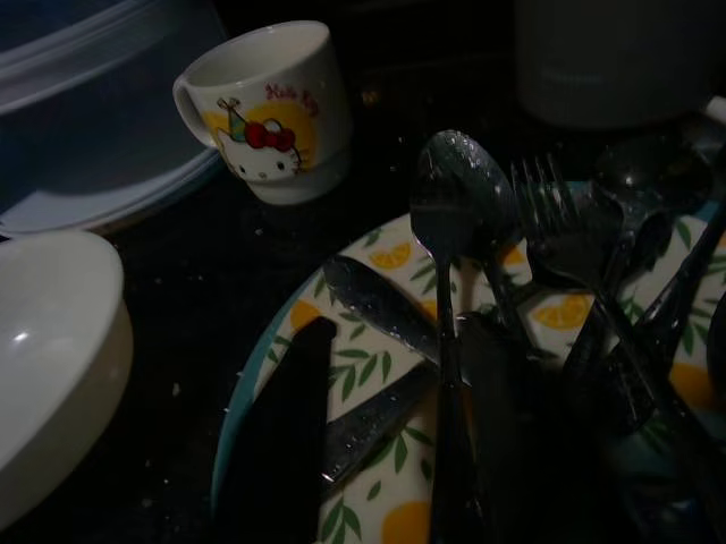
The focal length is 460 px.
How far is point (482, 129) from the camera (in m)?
0.296
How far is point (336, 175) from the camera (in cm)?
28.2
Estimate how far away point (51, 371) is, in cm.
22.6
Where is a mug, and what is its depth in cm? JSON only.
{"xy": [267, 109], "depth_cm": 23.7}
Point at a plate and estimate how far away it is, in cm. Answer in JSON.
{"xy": [342, 374], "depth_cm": 16.9}
